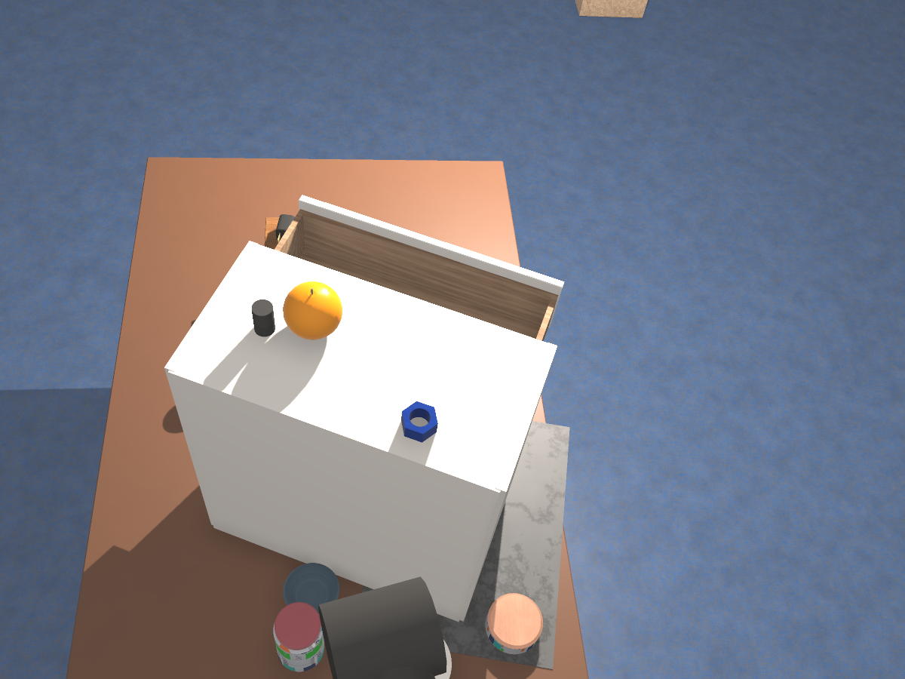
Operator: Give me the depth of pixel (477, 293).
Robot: ~1.27 metres.
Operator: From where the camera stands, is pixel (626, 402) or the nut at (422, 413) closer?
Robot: The nut at (422, 413).
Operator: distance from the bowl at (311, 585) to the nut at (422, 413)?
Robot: ~0.49 metres.
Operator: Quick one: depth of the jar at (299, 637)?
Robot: ~1.23 metres.
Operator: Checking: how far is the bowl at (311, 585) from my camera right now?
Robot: ~1.39 metres.
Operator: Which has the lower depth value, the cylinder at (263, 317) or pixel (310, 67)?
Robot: The cylinder at (263, 317).
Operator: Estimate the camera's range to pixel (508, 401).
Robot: ~1.08 metres.
